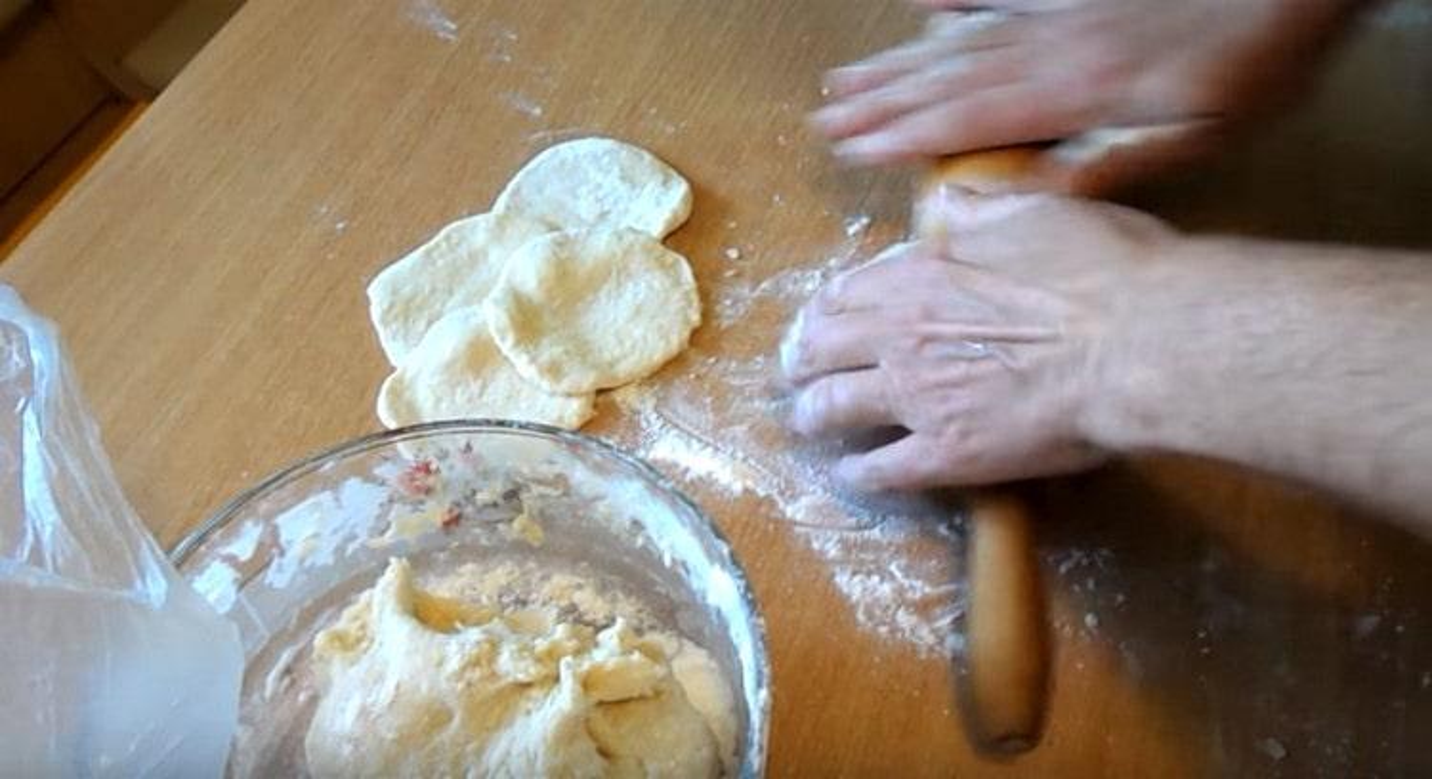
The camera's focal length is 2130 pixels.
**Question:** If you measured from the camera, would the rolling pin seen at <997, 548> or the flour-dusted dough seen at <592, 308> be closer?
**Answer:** That's the rolling pin.

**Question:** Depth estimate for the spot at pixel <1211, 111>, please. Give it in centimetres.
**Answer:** About 105.1 centimetres.

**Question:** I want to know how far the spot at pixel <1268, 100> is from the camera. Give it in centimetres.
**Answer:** Roughly 105.8 centimetres.

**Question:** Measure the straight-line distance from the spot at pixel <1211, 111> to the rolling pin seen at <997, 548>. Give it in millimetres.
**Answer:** Around 256 millimetres.

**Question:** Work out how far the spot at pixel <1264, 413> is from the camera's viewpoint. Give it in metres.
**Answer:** About 0.895 metres from the camera.

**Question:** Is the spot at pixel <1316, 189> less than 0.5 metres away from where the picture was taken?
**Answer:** No.

